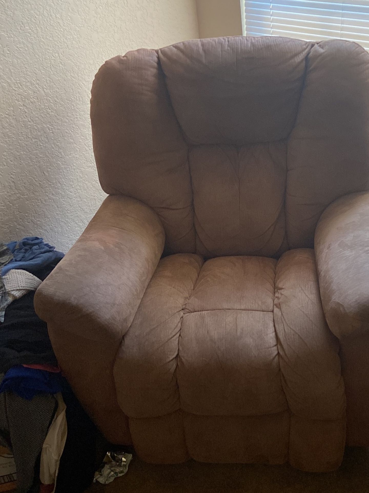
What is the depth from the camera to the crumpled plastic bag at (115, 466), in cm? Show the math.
Edges: (123, 452), (104, 484)
Physical size across the view ≈ 11.5 cm
Size in pixels = √((123 - 104)² + (484 - 452)²) = 37 px
Focal length ≈ 500 px
Depth = focal length × physical size / size in pixels = 500 × 11.5 / 37 = 155.4 cm
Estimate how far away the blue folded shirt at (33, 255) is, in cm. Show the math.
Edges: (1, 275), (64, 254)
Physical size across the view ≈ 21.5 cm
Size in pixels = √((64 - 1)² + (275 - 254)²) = 66 px
Depth = focal length × physical size / size in pixels = 500 × 21.5 / 66 = 162.9 cm
